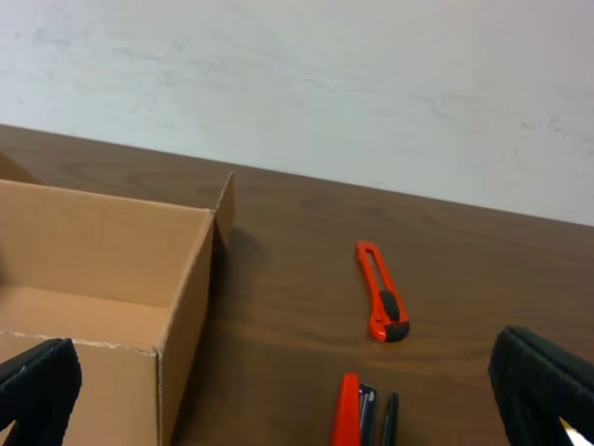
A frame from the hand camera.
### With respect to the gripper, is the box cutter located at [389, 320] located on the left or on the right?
right

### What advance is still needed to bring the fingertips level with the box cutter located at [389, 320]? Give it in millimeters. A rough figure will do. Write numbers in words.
two hundred fifteen millimetres

